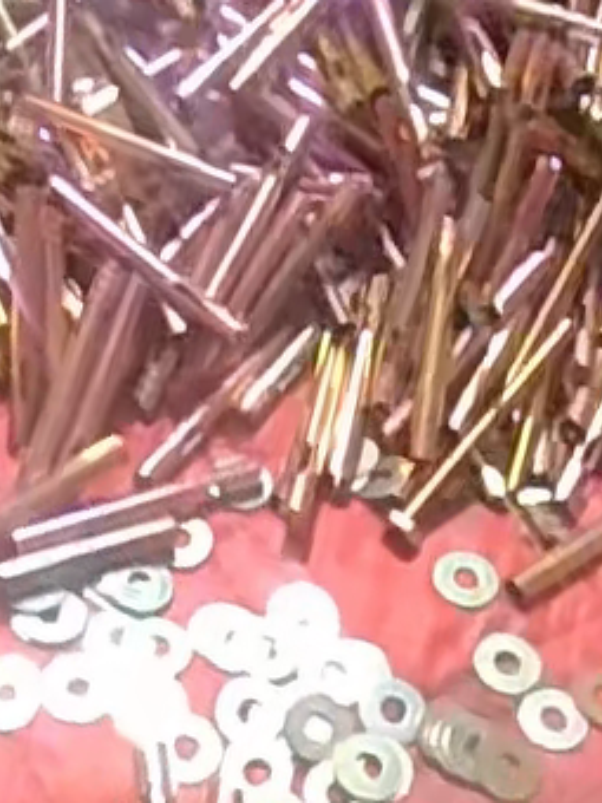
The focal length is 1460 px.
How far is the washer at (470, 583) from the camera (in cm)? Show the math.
Edges: (430, 580), (501, 580)
True size ≈ 2.4 cm
Size in pixels = 501 - 430 = 71 px
Depth = focal length · true size / size in pixels = 1460 · 2.4 / 71 = 49.4 cm
